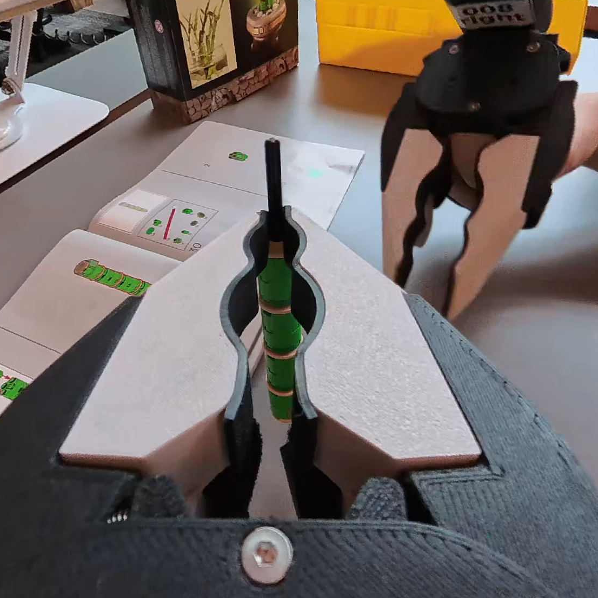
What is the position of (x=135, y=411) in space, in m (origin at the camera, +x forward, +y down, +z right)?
(0.072, 0.018, -0.027)

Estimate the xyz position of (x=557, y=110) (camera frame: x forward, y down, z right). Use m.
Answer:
(0.215, -0.096, 0.129)

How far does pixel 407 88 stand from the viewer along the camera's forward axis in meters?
0.25

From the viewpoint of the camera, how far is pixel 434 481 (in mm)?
65

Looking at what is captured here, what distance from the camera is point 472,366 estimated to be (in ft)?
0.27

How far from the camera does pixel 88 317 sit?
0.28 m

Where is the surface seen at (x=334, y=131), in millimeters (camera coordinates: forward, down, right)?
(434, -175, 35)

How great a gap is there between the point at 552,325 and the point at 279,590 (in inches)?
11.37

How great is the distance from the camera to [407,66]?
502 mm

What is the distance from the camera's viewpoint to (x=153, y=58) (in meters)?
0.40

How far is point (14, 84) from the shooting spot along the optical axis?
43.7cm

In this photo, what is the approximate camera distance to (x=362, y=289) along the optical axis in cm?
9.9

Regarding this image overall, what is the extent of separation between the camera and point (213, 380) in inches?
3.06
